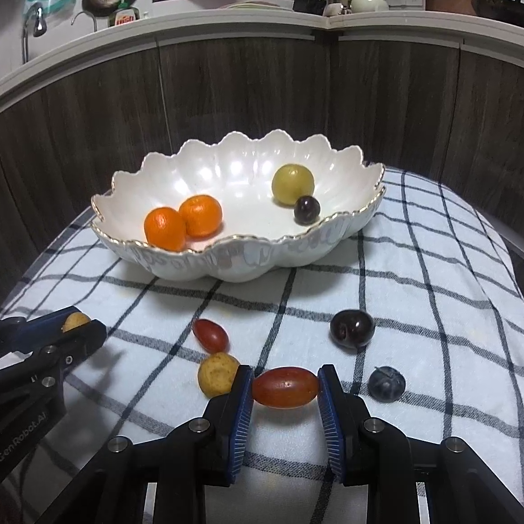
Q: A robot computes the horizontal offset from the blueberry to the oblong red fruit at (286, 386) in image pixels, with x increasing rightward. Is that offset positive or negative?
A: Negative
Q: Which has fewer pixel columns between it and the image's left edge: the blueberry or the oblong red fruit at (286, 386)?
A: The oblong red fruit
